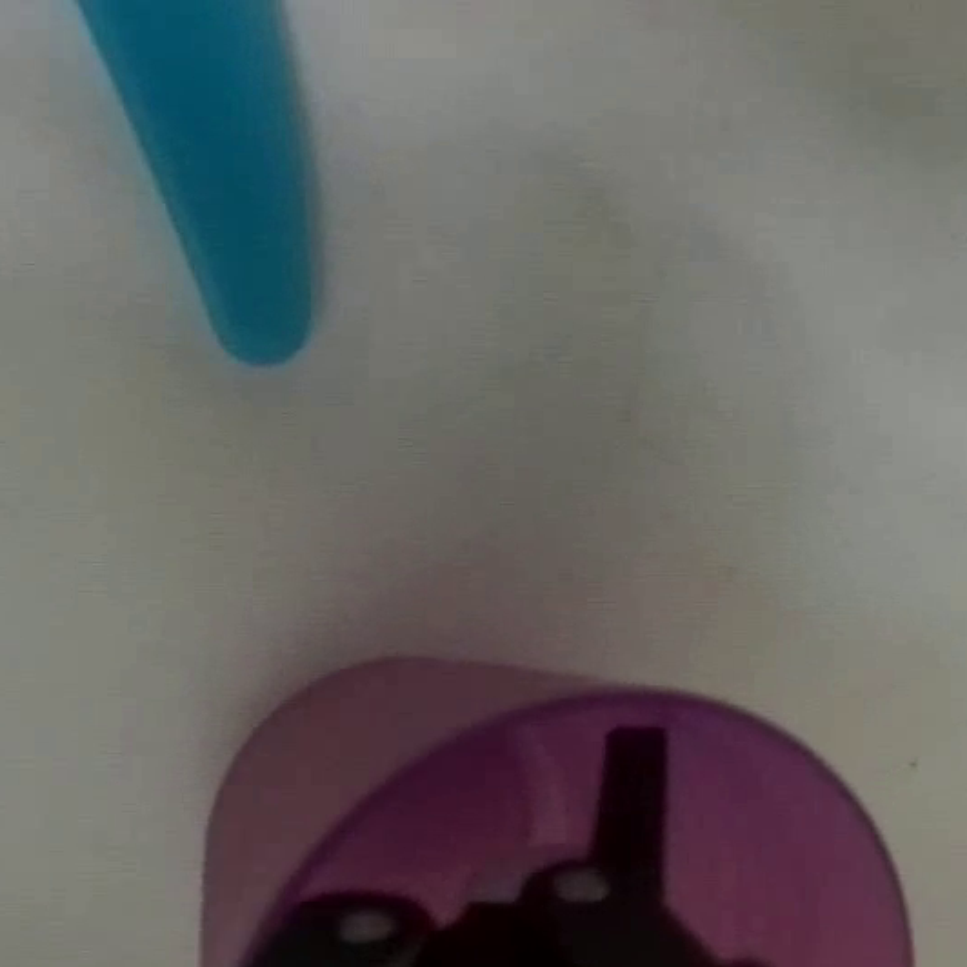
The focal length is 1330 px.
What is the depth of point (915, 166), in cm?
18.5
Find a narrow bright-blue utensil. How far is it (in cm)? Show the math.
Position in the image: (229, 173)
Edge pixels: (157, 191), (309, 126)
Size in the image = sqrt((309 - 157)**2 + (191 - 126)**2) = 165 px
True size ~ 2.0 cm
Distance = focal length * true size / size in the image = 1330 * 2.0 / 165 = 16.1 cm
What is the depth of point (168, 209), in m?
0.163
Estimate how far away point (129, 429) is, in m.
0.175
